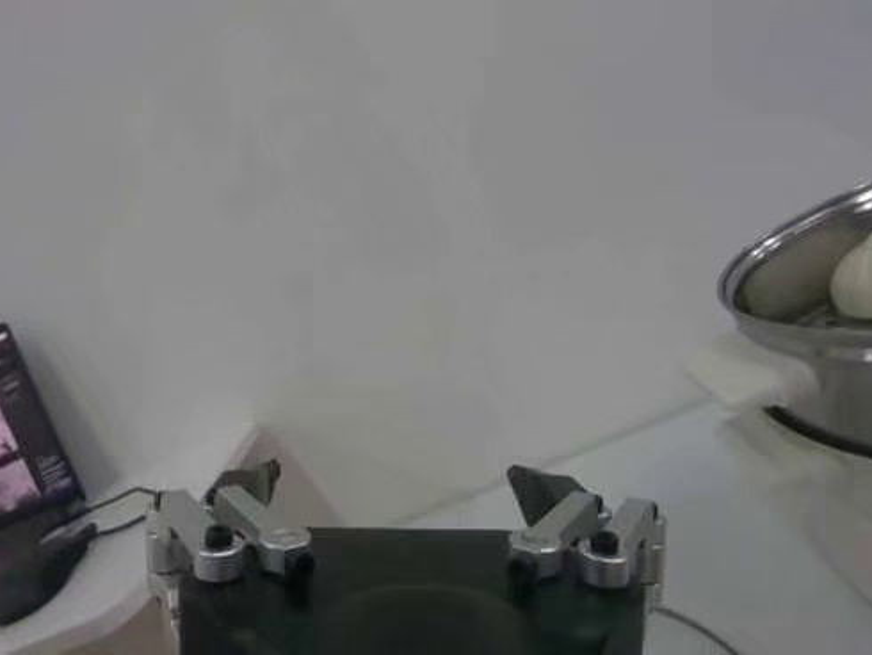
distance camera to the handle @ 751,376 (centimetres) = 33.3
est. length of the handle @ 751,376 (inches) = 2.7
